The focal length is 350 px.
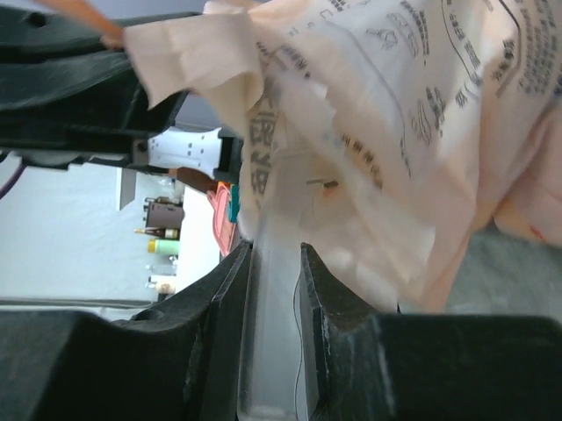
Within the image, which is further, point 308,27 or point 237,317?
point 308,27

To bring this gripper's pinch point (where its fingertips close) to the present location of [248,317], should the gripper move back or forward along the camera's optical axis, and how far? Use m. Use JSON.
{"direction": "back", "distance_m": 0.023}

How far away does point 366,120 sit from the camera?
15.4 cm

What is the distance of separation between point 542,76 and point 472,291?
0.15 metres

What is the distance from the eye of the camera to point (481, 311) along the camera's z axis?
22.4 cm

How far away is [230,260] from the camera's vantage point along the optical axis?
12.0 cm

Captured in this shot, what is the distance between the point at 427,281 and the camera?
0.16 metres

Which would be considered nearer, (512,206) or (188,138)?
(512,206)

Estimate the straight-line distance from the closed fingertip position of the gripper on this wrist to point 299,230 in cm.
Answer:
1.5

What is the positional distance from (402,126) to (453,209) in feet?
0.14

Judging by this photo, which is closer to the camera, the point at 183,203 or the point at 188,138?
the point at 188,138

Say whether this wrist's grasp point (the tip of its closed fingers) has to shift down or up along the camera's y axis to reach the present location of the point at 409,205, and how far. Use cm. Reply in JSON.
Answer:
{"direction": "up", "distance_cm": 2.0}

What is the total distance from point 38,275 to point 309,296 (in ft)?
9.54

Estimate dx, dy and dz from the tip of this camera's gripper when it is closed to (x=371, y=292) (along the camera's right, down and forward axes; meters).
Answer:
(0.042, 0.018, 0.002)

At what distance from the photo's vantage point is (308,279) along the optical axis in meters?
0.10

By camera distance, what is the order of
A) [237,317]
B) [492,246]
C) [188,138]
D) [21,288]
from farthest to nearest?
1. [21,288]
2. [188,138]
3. [492,246]
4. [237,317]

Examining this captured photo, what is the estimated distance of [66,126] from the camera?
17.9 centimetres

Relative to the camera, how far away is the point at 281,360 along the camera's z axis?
119mm

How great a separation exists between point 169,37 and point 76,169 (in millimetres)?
3206

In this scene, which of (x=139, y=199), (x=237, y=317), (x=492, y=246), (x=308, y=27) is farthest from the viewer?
(x=139, y=199)

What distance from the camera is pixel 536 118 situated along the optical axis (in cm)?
14.3

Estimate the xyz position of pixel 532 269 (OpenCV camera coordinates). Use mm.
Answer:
(140, 35, 195)

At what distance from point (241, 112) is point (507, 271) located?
0.604 feet

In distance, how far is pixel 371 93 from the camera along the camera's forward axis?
15.5 centimetres

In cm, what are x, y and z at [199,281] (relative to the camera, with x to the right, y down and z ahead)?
(-2.5, 2.1, 9.9)

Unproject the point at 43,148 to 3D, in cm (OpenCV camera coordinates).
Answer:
(-13.0, -3.2, 18.1)

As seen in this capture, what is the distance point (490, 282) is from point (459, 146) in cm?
11.9
